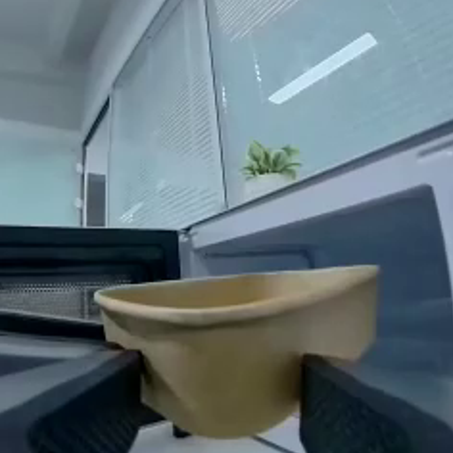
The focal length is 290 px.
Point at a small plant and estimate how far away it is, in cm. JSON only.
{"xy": [260, 160], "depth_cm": 35.1}
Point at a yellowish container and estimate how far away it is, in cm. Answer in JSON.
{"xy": [221, 344], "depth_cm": 8.4}
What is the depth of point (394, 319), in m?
0.391
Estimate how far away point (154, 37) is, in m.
1.359
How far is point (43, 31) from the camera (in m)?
2.319
